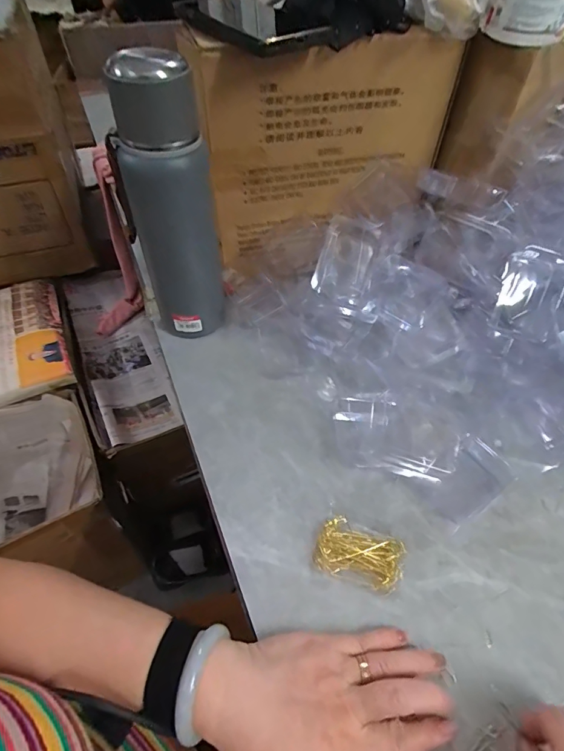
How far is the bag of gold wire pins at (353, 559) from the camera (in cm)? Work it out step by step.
Opposite edges: (315, 537), (402, 573)
Physical span ~ 8.0 cm
Apparent span = sqrt((402 - 315)**2 + (573 - 537)**2) = 94 px
Focal length ~ 400 px
Distance = focal length * physical span / apparent span = 400 * 8.0 / 94 = 34.0 cm
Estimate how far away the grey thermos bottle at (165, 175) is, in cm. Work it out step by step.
Opposite edges: (137, 47), (194, 336)
Physical span ~ 29.8 cm
Apparent span = sqrt((194 - 137)**2 + (336 - 47)**2) = 295 px
Distance = focal length * physical span / apparent span = 400 * 29.8 / 295 = 40.4 cm
